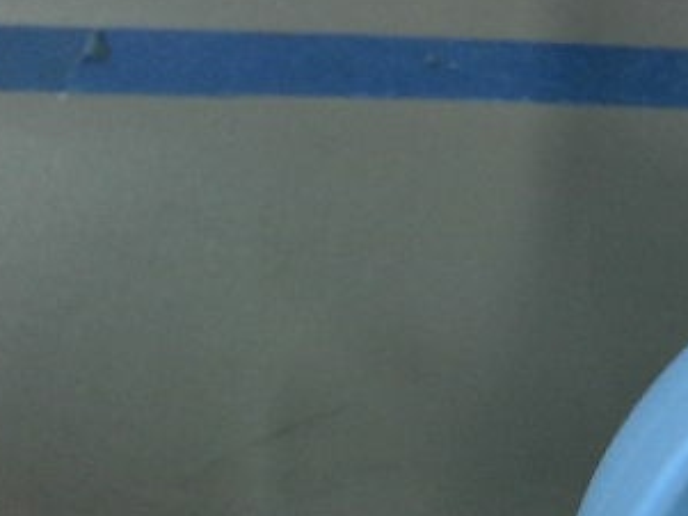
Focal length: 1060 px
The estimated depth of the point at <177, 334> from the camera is 179 mm.
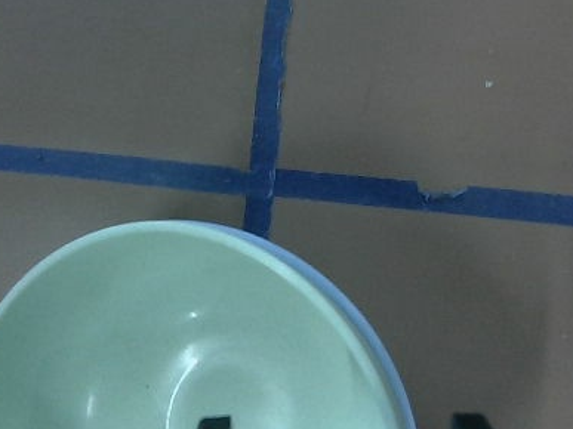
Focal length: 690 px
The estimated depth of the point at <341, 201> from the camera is 238 mm.
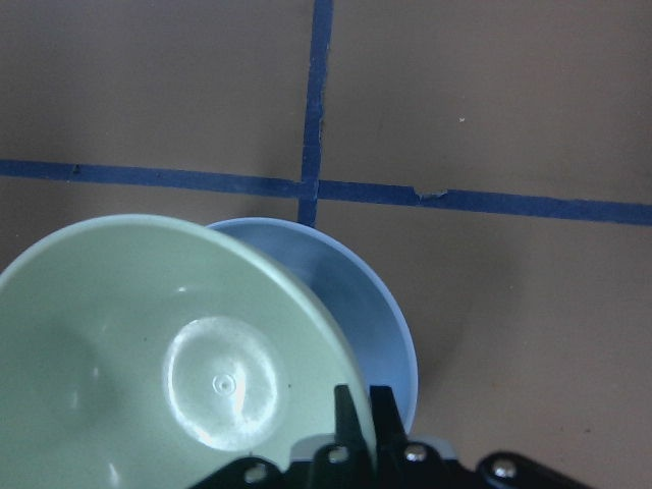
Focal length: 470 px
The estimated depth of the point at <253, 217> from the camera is 256 mm.
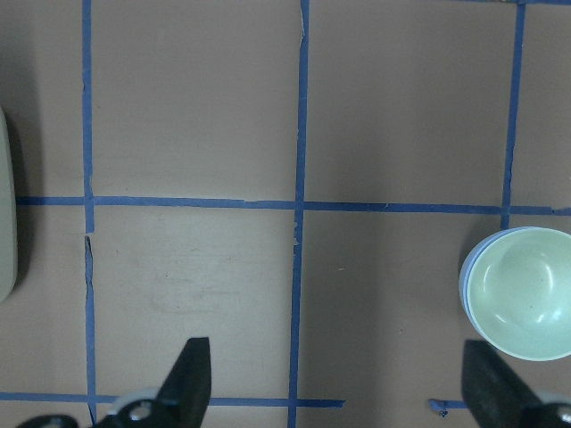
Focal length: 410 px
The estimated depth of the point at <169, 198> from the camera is 478 mm.
